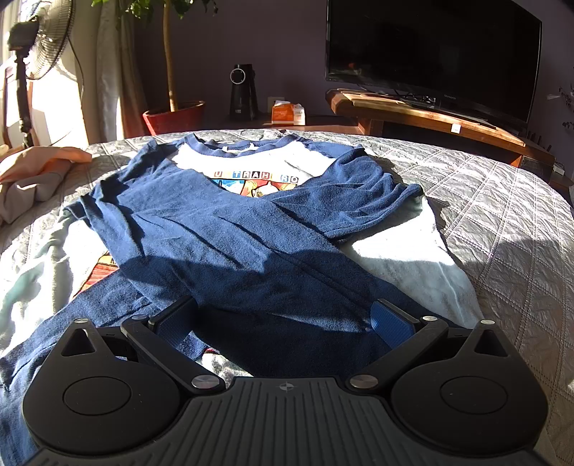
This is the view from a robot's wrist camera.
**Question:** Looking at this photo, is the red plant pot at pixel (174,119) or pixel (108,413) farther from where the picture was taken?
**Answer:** the red plant pot at pixel (174,119)

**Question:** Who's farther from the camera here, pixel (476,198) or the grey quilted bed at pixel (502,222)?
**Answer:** pixel (476,198)

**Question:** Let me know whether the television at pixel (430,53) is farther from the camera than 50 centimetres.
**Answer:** yes

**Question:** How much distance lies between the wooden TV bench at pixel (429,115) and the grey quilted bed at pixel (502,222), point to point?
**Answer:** 72.0 centimetres

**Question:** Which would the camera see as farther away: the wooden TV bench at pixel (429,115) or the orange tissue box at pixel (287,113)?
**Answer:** the orange tissue box

